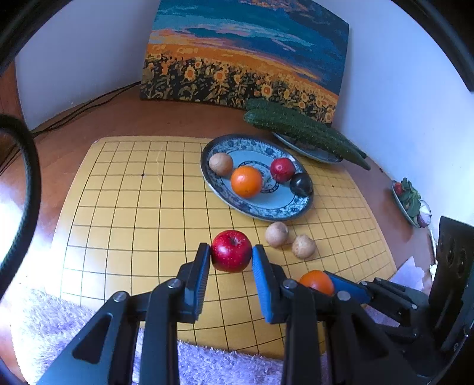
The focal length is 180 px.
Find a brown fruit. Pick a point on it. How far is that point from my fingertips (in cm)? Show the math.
Where the fingertips would meet: pixel (228, 249), depth ≈ 13.1 cm
Brown fruit: pixel (220, 163), depth ≈ 19.2 cm
Forward = object depth - fingertip depth = 19.2 - 13.1 = 6.1 cm
Right of the fingertips ≈ -0.9 cm
Down from the fingertips ≈ -7.6 cm
Total distance = √(forward² + right² + down²) = √(6.1² + (-0.9)² + (-7.6)²) = 9.8 cm
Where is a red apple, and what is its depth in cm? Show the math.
Position in the image: (231, 250)
Edge pixels: (229, 229), (233, 273)
Span in pixels = √((233 - 229)² + (273 - 229)²) = 44 px
True span ≈ 3.0 cm
Depth = focal length × true span / span in pixels = 180 × 3.0 / 44 = 12.3 cm
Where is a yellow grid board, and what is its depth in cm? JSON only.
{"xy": [133, 213], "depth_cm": 15.7}
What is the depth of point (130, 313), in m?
0.061
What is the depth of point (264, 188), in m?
0.216
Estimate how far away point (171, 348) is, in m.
0.044
